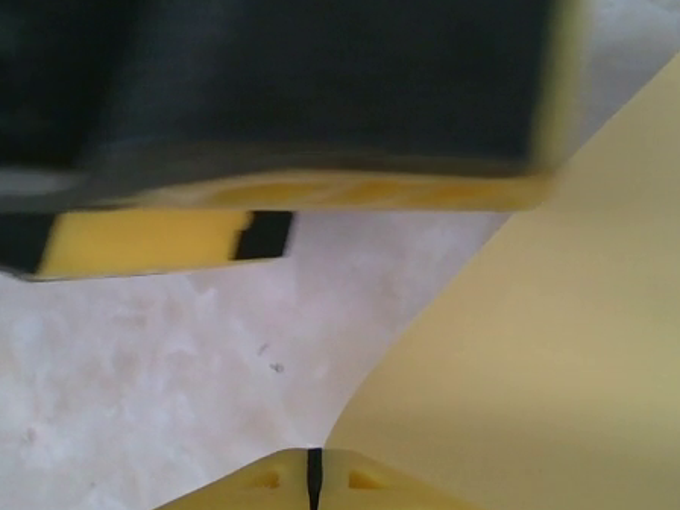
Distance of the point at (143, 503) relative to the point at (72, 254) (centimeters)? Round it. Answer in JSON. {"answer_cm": 12}
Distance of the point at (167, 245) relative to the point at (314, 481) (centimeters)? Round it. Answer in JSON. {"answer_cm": 8}
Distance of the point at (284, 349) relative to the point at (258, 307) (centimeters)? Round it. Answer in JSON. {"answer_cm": 2}
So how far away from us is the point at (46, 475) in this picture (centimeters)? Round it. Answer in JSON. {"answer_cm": 22}
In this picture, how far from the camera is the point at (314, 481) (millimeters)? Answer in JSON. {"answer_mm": 79}
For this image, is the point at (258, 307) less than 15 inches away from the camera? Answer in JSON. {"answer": true}
